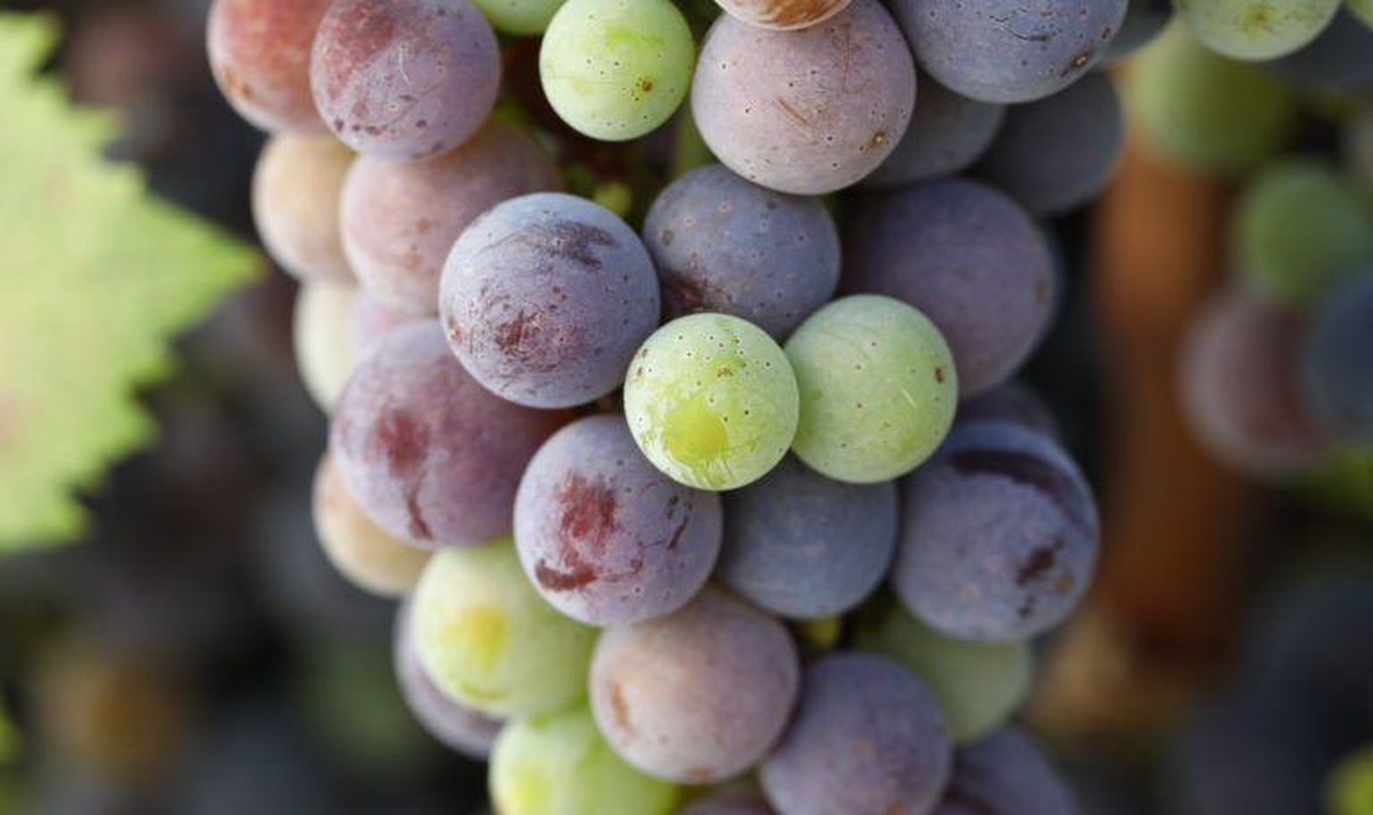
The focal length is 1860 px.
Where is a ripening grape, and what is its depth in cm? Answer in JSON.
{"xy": [431, 210], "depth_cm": 11.9}
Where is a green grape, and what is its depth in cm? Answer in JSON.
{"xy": [496, 635], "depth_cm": 12.3}
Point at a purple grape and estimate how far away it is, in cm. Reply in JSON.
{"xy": [431, 442], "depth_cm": 11.8}
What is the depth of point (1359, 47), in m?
0.137
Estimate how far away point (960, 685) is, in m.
0.130
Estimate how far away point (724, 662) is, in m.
0.119
